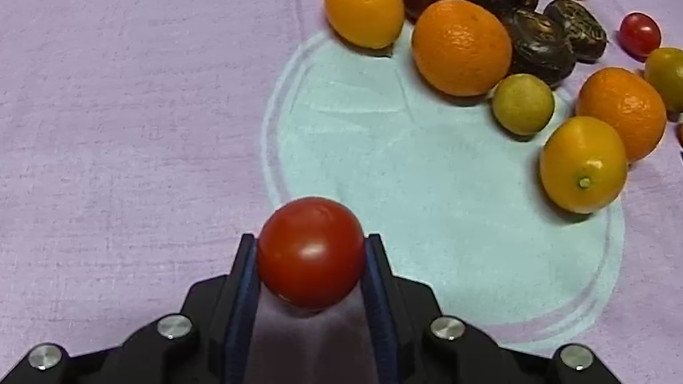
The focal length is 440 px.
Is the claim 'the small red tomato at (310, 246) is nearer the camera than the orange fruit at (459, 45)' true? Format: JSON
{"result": "yes"}
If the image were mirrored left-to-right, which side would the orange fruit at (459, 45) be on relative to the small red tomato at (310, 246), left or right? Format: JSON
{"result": "left"}
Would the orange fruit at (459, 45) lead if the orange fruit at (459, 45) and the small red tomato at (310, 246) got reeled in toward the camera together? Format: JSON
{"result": "no"}
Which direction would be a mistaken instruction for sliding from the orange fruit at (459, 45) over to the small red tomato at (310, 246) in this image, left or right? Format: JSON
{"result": "right"}
